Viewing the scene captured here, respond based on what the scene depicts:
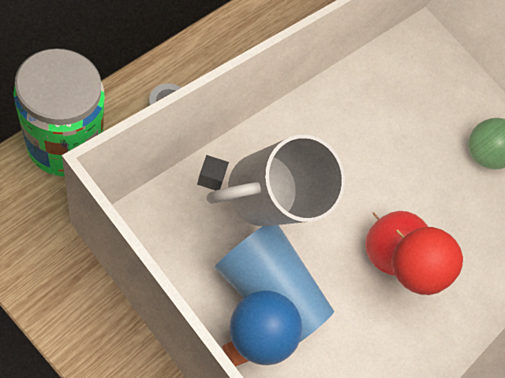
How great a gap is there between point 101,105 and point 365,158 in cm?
33.9

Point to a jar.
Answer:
(57, 105)

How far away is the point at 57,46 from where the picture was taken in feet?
3.558

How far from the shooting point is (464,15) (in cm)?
80.2

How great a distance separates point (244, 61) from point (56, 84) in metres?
0.170

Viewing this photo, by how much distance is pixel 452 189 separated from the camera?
28.91 inches

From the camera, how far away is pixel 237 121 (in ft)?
2.226

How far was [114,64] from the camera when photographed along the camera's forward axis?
51.37 inches

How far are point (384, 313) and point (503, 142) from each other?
0.854ft

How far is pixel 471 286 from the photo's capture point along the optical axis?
688 millimetres

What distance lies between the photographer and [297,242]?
0.654 meters

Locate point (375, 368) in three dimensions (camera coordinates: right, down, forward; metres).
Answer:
(0.133, 0.195, 0.621)

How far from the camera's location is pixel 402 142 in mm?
742

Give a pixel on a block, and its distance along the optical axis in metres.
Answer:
(212, 172), 0.506 metres

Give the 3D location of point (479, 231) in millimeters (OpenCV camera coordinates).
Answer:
(285, 53, 721)

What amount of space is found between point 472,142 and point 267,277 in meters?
0.351

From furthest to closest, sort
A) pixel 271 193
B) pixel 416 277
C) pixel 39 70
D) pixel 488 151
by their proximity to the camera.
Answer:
pixel 488 151 > pixel 416 277 > pixel 39 70 > pixel 271 193

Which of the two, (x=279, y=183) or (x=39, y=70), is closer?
(x=39, y=70)
